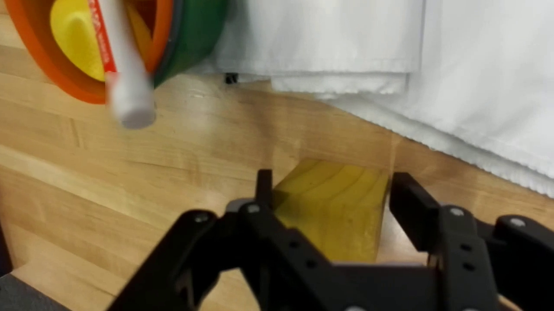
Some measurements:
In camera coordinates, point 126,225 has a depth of 29.1 cm.
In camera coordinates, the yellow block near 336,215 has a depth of 14.6 cm.
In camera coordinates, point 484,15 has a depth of 13.9 cm.
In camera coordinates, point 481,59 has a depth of 14.4 cm.
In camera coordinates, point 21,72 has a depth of 28.4 cm.
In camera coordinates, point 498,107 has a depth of 14.7 cm.
